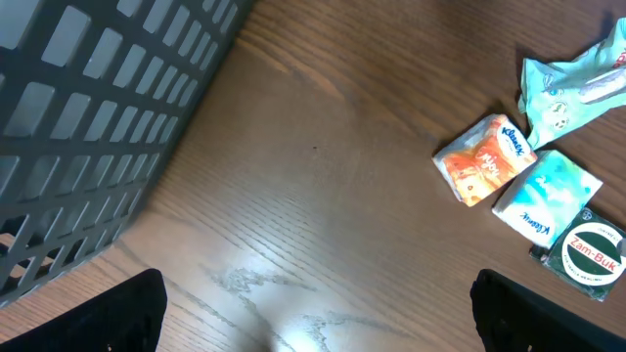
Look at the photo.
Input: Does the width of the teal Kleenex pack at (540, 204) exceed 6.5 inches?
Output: no
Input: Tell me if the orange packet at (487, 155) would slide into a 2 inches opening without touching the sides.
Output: no
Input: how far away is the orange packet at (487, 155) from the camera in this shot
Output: The depth is 10.7 inches.
